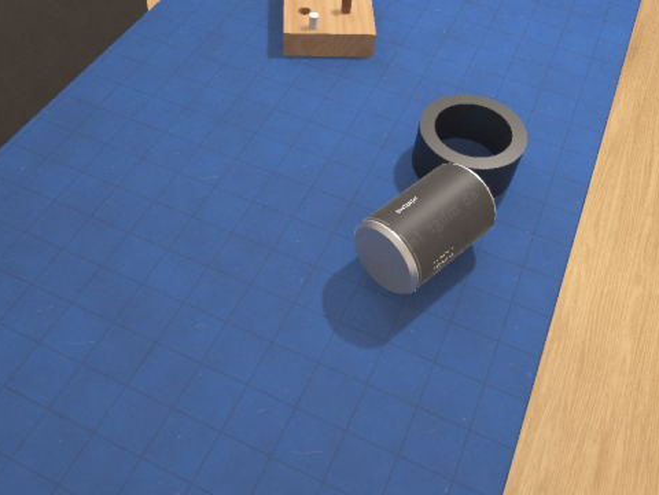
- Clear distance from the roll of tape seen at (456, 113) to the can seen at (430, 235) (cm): 1.4 centimeters
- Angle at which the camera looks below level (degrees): 53°
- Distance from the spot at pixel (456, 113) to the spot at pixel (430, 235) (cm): 19.4 centimeters
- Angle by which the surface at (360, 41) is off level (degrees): 89°
